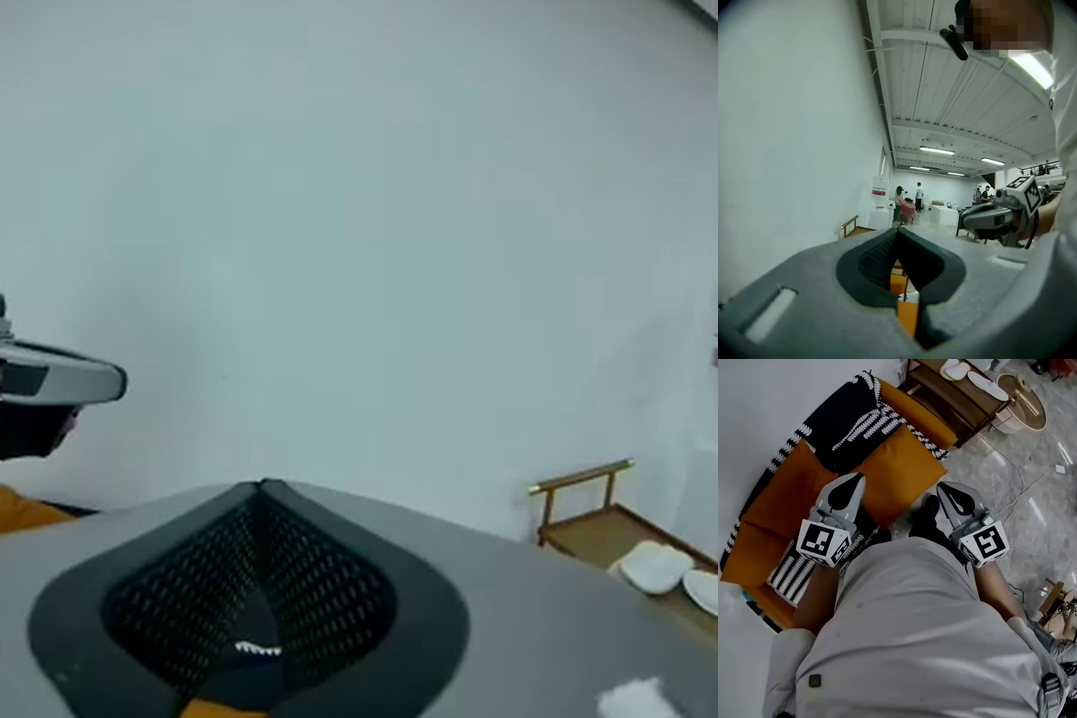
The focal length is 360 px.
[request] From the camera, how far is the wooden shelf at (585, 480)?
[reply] 96.6 cm.
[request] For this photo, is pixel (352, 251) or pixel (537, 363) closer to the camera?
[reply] Pixel (352, 251) is nearer the lens.
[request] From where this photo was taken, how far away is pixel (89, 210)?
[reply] 63.9 cm.
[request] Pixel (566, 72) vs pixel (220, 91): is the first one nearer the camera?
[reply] No
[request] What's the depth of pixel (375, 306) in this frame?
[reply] Its depth is about 84.5 cm.
